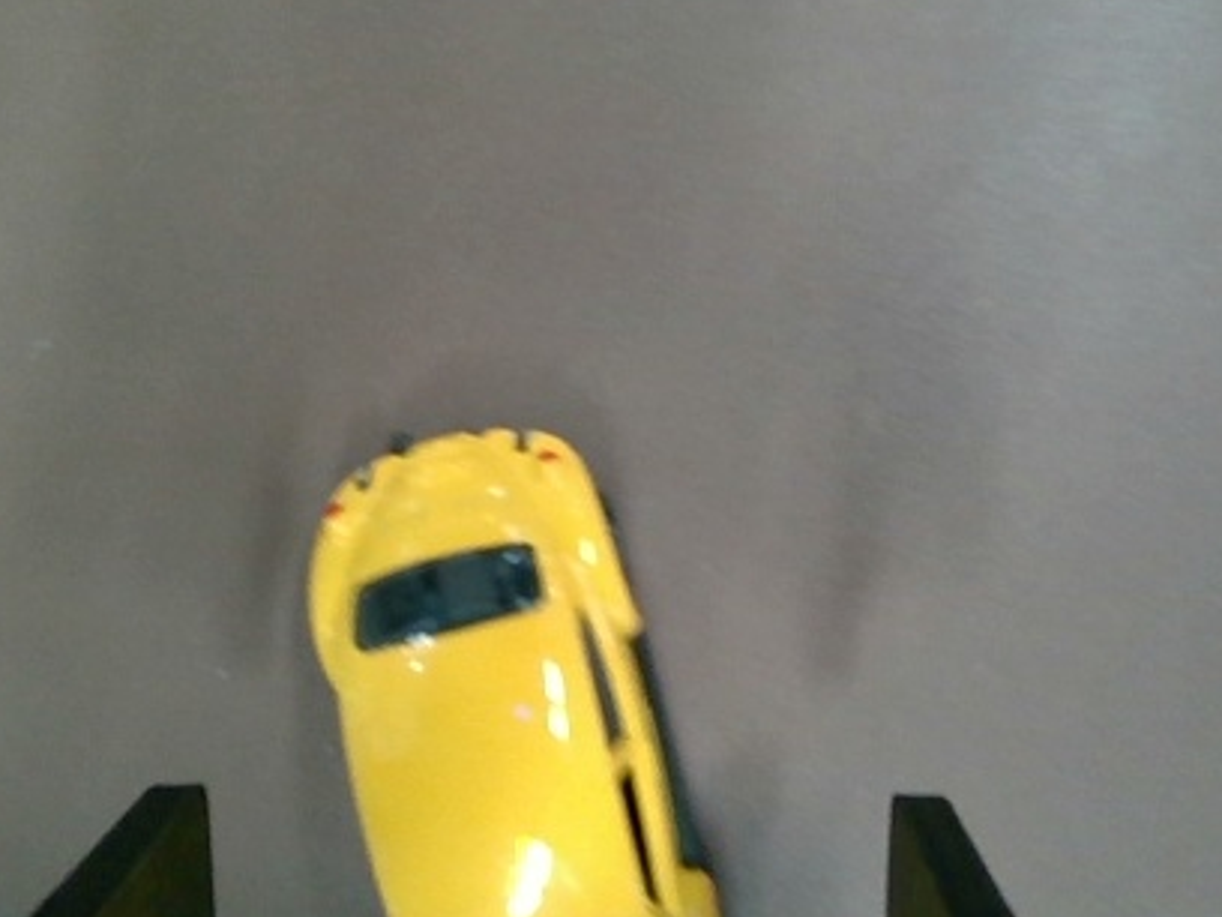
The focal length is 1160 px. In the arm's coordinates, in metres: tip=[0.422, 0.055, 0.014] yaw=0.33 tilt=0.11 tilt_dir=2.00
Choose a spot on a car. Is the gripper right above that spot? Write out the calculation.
Car: pixel (495, 753)
Going straight down, the gripper lands at: (559, 819)
Offset right in the image ~ -0.009 m
Offset up in the image ~ 0.011 m
Image right, in the arm's axes = (cos(yaw), sin(yaw)) = (cos(0.33), sin(0.33)) = (0.946, 0.324)
Image up, in the arm's axes = (-sin(yaw), cos(yaw)) = (-0.324, 0.946)
Move = offset right * image right + offset up * image up = -0.009 * (0.946, 0.324) + 0.011 * (-0.324, 0.946) = (-0.012, 0.007) m
Target = tip + move = (0.422, 0.055) + (-0.012, 0.007) = (0.410, 0.062) m
Distance to move = sqrt((-0.012)**2 + 0.007**2) = 0.014 m
Lined up (within 0.02 m)? 0.014 < 0.02, so yes
